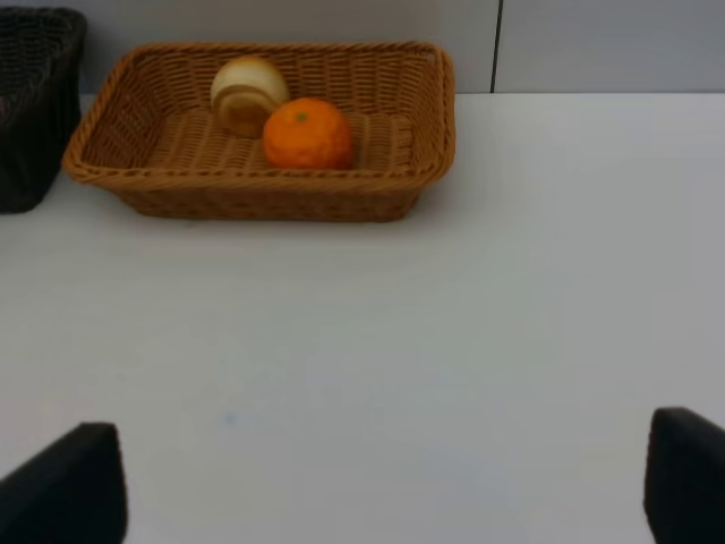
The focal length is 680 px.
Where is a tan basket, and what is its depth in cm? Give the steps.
Pixel: (262, 203)
Edge pixels: (75, 133), (454, 131)
Size in pixels = sqrt((454 - 75)^2 + (133 - 131)^2) = 379 px
Real size: about 29.1 cm
Depth = focal length * real size / size in pixels = 680 * 29.1 / 379 = 52.2 cm
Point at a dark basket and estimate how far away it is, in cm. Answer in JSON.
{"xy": [34, 113], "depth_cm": 52.7}
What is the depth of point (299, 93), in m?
0.625
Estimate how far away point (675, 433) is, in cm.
10.7
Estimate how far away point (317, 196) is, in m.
0.506
